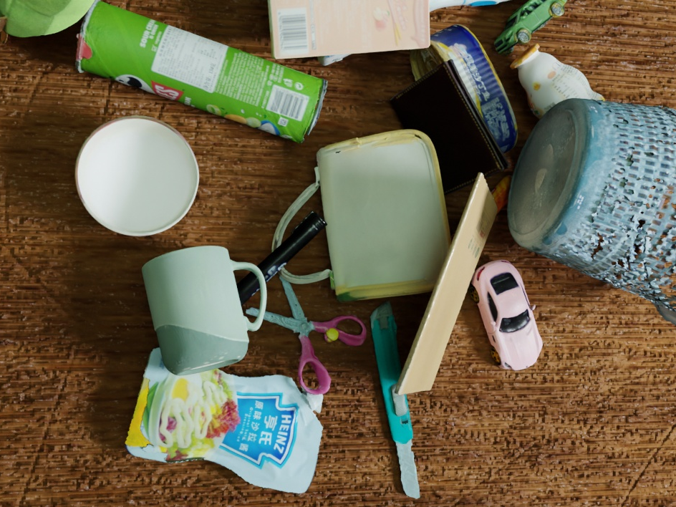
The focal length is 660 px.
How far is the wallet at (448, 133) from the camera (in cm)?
67.7
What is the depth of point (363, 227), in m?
0.65
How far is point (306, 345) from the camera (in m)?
0.67
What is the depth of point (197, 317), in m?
0.58
